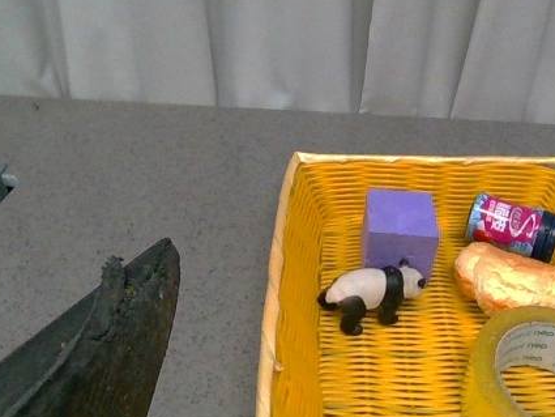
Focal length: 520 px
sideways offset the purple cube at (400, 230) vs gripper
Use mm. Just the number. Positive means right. 37
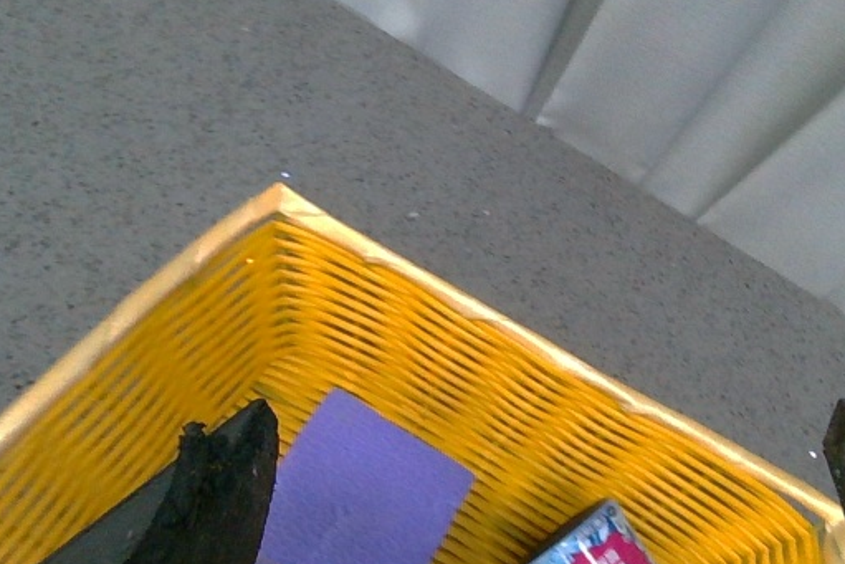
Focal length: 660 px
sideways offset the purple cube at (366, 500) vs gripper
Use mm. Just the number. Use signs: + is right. -48
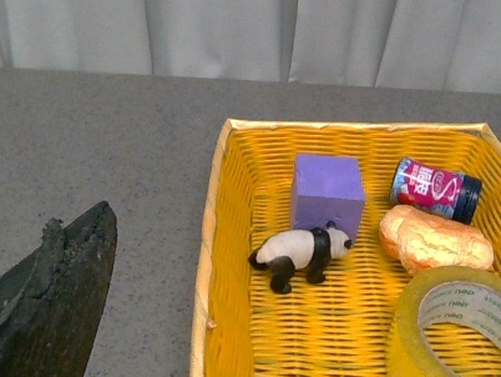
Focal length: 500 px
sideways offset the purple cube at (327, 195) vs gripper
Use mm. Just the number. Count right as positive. 37
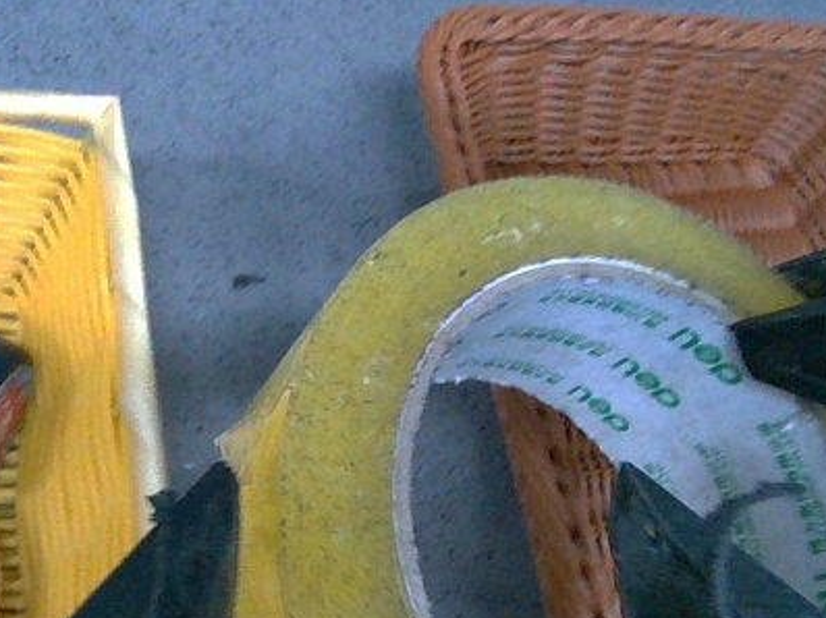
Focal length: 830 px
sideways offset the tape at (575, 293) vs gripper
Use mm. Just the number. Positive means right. 30
